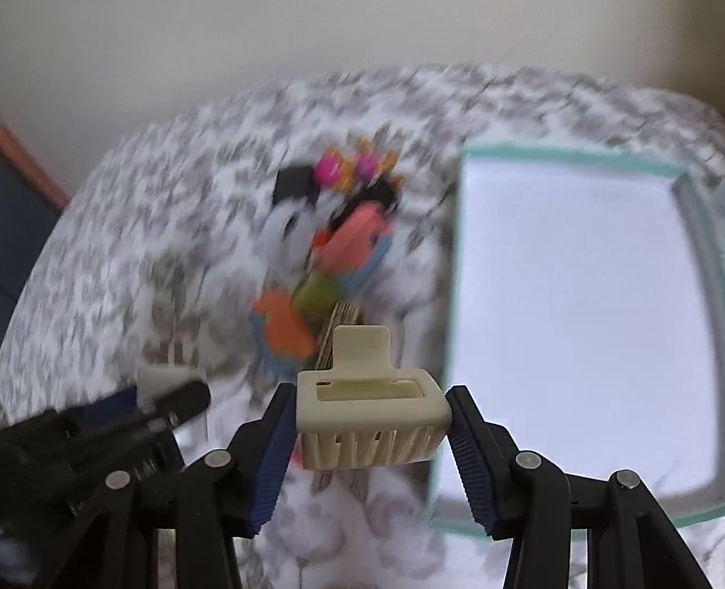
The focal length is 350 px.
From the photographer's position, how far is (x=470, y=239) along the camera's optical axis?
0.275 metres

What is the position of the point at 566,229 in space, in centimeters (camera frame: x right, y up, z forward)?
(16.8, 5.4, 25.4)

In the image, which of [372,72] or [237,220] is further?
[372,72]

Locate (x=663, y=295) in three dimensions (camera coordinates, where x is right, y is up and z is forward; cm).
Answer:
(23.6, 0.0, 20.2)

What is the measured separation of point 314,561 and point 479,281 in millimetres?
238

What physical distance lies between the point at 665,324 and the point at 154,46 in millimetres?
879

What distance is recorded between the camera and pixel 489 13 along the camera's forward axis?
340 millimetres

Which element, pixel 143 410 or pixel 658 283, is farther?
pixel 658 283

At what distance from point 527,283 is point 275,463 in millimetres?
224

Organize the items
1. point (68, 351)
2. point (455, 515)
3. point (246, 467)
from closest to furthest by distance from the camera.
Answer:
point (246, 467) < point (455, 515) < point (68, 351)

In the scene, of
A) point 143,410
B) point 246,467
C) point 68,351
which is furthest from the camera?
point 68,351

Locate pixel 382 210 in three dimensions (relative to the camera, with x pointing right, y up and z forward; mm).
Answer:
(16, 68, 280)

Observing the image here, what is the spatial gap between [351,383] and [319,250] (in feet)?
0.612

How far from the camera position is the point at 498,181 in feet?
0.968

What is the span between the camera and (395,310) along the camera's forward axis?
0.880 feet

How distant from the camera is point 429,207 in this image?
305mm

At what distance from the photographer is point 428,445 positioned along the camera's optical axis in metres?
0.114

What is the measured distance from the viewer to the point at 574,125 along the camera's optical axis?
1.008 ft

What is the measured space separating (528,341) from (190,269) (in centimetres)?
33.8

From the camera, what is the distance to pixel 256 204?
1.229 ft

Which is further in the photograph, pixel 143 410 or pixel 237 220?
pixel 237 220

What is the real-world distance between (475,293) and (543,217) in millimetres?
95

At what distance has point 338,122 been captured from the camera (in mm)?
408
